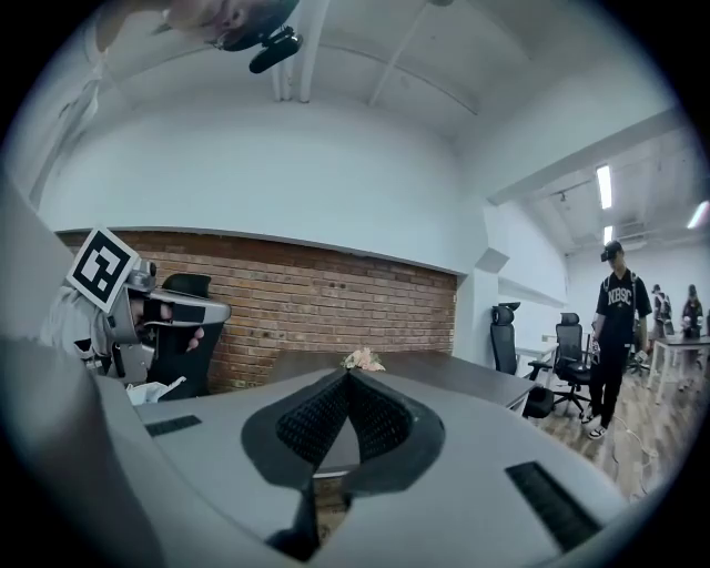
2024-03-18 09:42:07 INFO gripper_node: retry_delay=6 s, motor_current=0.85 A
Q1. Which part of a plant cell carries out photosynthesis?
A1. The chloroplast

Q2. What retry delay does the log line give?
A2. The log line gives a retry delay of 6 s.

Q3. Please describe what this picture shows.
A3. A fisheye view from a gripper in a bright office-like room shows dark-edged gripper jaws in front, a low brick wall behind a table, and people and black office chairs on the right.

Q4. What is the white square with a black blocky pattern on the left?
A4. A printed fiducial marker

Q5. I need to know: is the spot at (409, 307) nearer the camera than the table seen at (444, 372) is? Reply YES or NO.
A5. NO

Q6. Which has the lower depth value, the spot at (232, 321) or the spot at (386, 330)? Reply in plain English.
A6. That's the spot at (232, 321).

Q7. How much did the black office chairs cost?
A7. Can't tell from the photo

